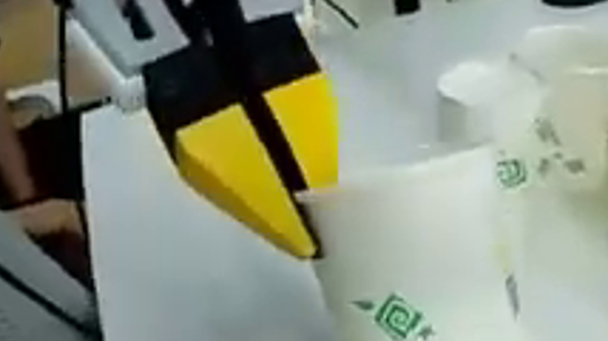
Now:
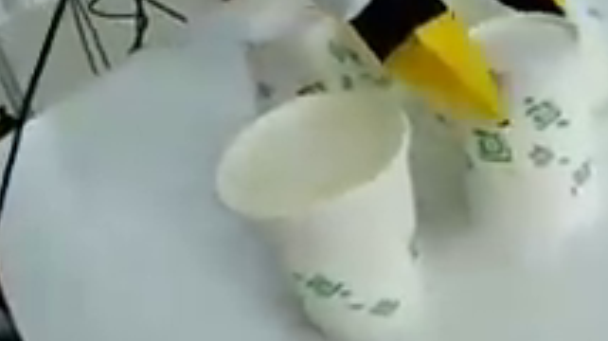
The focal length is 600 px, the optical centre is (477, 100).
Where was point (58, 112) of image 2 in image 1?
hidden
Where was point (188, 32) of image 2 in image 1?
[358, 40]
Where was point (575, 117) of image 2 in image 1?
out of view
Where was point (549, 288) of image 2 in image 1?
out of view
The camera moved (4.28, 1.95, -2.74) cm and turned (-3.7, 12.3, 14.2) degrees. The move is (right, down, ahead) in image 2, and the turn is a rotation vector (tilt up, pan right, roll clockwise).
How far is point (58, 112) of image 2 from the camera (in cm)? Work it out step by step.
Match in image 1: hidden, so can't triangulate
Depth by eye ≈ 48.0 cm
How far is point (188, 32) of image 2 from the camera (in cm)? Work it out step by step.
Match in image 1: (358, 40)
Lens distortion: too large to triangulate
Depth by eye ≈ 59.0 cm
